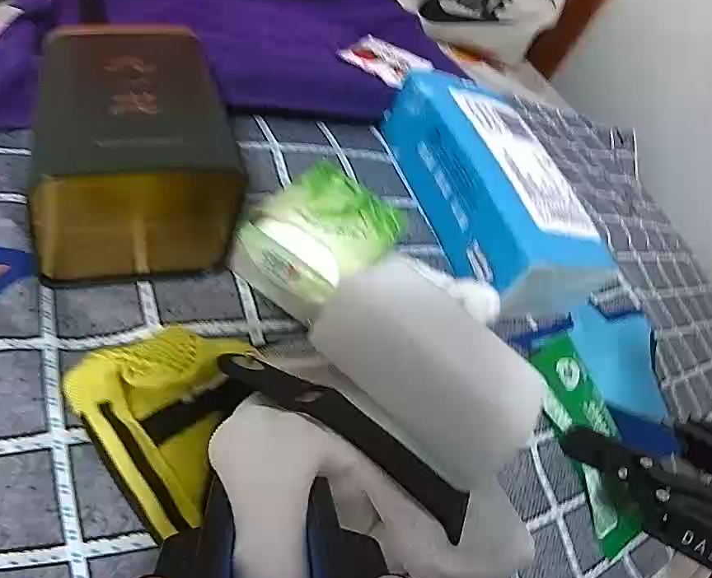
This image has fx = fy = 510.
**the depth at the surface at [539, 112]?**
21.4 in

**Identify the one closer to the camera: the surface at [49, 224] or the surface at [489, 282].**
the surface at [49, 224]

**Now find how far the surface at [539, 112] is from the surface at [49, 224].**
21.2 in

**How far do you reckon the surface at [99, 515] is from the surface at [489, 282]?**
8.3 in

